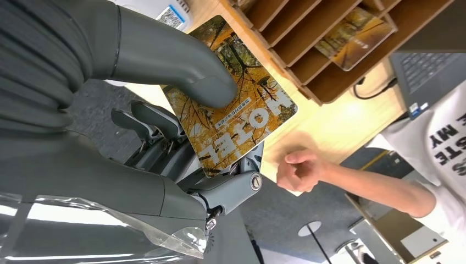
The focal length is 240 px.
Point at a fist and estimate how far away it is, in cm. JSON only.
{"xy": [301, 167], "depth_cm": 45.8}
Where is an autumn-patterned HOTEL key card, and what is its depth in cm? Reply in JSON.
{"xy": [235, 135], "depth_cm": 12.6}
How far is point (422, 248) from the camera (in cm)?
184.3
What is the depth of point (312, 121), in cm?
45.9
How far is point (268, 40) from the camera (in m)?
0.230
